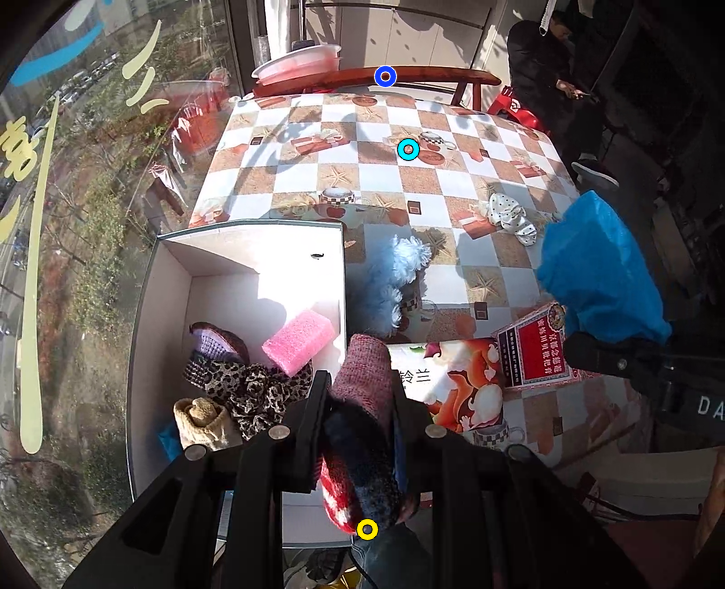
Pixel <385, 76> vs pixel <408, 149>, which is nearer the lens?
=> Pixel <408, 149>.
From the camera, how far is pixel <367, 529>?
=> Around 7.0 cm.
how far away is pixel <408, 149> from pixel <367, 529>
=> Around 51.6 cm.
